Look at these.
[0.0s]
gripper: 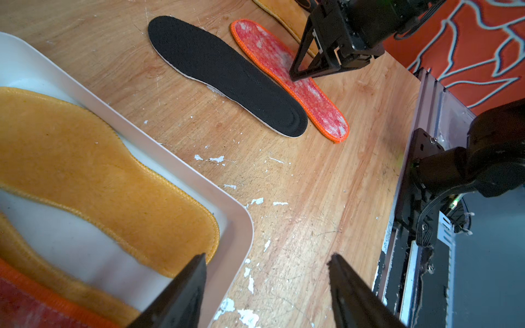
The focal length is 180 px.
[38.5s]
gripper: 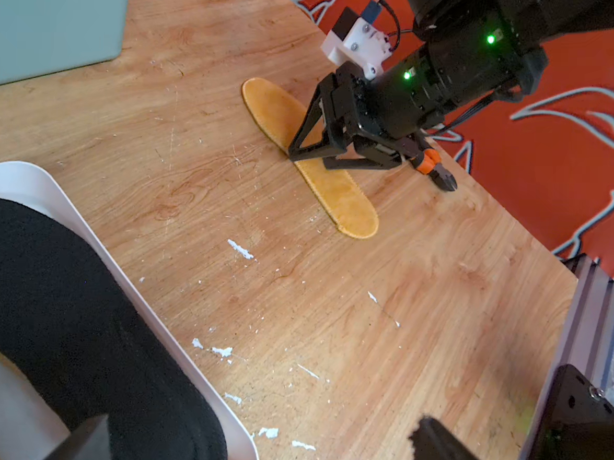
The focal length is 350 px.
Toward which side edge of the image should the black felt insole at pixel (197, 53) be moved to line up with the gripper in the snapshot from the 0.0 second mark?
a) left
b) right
b
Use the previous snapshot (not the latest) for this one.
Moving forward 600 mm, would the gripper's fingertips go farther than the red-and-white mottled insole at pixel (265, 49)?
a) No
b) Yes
b
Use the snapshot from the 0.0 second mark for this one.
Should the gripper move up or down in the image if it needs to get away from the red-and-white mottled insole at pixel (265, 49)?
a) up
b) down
b
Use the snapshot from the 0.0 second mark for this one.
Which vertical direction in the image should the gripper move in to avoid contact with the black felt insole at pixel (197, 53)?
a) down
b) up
a
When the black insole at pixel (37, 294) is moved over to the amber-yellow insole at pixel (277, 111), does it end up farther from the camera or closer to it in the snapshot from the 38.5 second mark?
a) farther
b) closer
a
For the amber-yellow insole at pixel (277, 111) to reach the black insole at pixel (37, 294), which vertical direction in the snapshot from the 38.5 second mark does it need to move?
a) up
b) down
b
